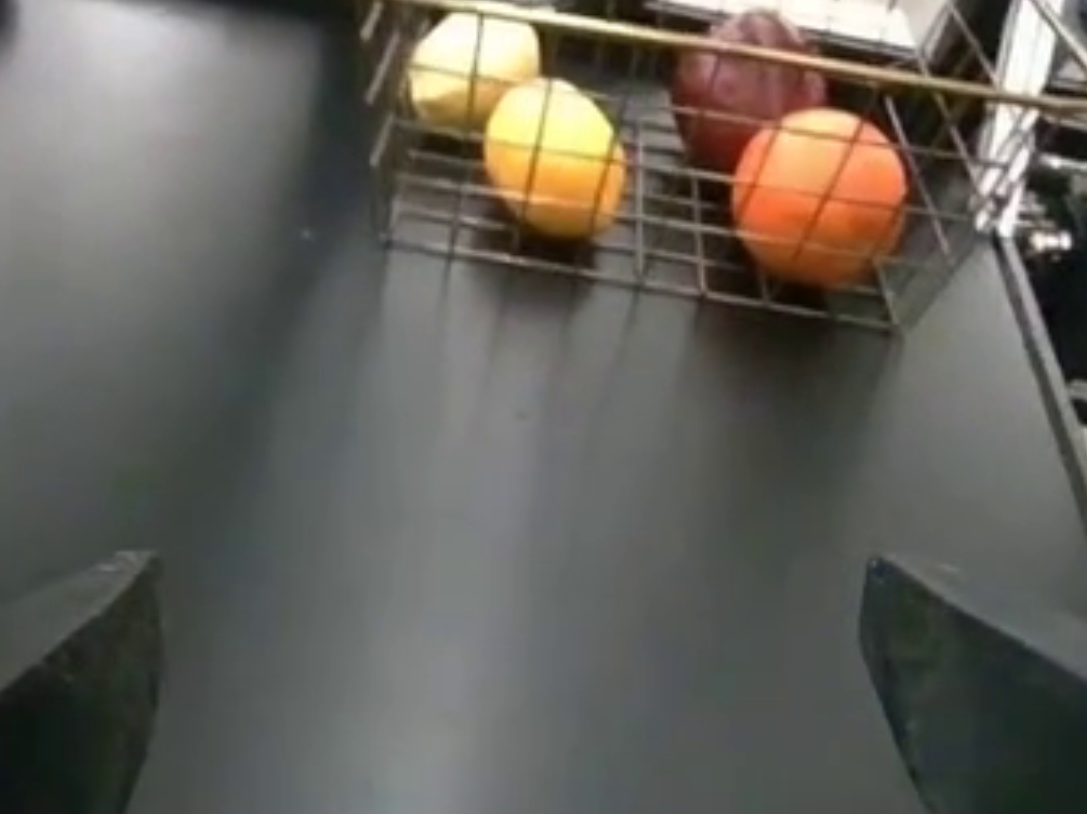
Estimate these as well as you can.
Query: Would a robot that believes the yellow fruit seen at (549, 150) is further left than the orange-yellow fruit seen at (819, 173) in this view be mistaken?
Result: No
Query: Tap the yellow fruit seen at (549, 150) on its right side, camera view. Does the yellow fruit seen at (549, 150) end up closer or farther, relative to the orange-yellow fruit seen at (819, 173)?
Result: Farther
